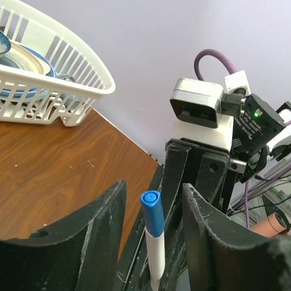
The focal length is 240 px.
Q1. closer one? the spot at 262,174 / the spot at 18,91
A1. spot at 18,91

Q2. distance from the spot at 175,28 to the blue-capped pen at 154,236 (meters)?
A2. 0.69

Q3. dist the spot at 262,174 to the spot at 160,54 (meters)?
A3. 0.54

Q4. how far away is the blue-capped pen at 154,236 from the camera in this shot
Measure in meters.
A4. 0.15

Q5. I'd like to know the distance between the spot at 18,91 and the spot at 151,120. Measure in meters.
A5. 0.45

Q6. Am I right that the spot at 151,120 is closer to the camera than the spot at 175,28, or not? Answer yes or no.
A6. no

